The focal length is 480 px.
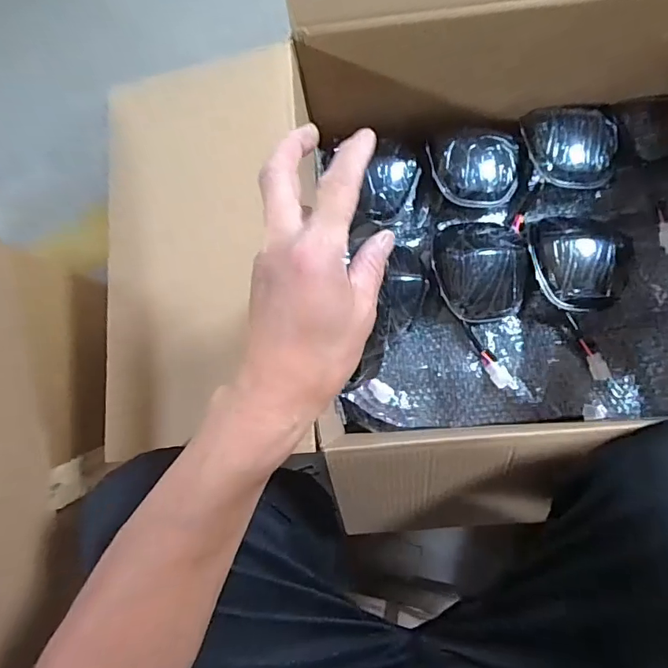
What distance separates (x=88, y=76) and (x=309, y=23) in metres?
0.787

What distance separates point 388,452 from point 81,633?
0.271 m

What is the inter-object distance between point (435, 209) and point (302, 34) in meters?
0.267

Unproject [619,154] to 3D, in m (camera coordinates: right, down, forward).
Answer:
(0.361, -0.227, 0.611)

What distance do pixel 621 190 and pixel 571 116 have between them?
116 millimetres

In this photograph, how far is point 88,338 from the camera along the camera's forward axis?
0.757 m

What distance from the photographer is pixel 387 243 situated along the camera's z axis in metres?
0.301

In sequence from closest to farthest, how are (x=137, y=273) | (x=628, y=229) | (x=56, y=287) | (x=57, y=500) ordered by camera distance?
(x=137, y=273) < (x=57, y=500) < (x=628, y=229) < (x=56, y=287)

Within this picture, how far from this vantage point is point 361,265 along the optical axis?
0.927ft

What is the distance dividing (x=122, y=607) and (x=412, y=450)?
27.0cm

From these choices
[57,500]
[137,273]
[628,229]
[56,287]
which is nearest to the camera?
[137,273]

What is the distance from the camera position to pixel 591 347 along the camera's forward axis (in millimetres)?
587

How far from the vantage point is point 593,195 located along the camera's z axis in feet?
2.071

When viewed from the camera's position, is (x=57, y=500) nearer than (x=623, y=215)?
Yes

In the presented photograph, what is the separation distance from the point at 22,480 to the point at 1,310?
202mm

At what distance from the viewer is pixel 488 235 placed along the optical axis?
23.82 inches

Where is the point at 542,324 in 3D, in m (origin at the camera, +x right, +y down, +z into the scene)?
(0.267, -0.012, 0.619)

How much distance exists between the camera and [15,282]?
611mm

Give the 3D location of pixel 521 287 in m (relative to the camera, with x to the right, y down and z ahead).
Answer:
(0.236, -0.059, 0.606)

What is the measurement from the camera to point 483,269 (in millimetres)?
582

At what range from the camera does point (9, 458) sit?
1.810ft

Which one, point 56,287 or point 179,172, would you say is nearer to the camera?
point 179,172

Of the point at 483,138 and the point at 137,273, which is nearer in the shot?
the point at 137,273
